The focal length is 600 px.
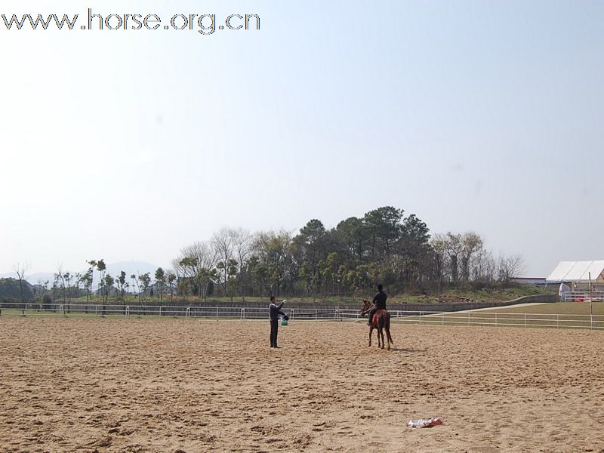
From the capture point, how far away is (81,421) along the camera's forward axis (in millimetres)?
8102

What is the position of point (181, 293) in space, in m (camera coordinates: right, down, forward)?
(-14.90, 8.27, 74.62)

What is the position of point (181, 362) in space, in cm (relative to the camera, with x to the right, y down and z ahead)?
(-292, 329, 1464)

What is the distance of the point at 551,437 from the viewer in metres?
7.46

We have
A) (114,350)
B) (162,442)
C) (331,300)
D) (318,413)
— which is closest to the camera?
(162,442)

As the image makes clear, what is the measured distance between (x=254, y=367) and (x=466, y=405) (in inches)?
225

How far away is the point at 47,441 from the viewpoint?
23.3 ft

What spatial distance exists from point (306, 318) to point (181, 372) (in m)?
32.9

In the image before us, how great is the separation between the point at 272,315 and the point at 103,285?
59.3 metres

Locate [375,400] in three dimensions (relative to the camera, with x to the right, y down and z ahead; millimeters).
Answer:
(1209, 2858, 9906)

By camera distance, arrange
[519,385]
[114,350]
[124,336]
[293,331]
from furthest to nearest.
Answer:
[293,331]
[124,336]
[114,350]
[519,385]

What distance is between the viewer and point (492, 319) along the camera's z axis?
34.4 meters

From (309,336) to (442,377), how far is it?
11.8 m

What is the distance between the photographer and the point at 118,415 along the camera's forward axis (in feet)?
27.9

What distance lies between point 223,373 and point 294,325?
19898mm

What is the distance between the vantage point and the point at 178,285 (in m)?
75.3

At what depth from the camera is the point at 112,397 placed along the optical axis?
9.86 meters

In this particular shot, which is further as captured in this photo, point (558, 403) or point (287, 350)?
point (287, 350)

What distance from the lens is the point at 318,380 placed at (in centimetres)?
1187

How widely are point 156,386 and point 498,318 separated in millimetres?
26214

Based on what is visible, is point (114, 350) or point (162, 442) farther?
point (114, 350)

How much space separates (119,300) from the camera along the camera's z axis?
65625 mm

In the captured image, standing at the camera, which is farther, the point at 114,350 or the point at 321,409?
the point at 114,350
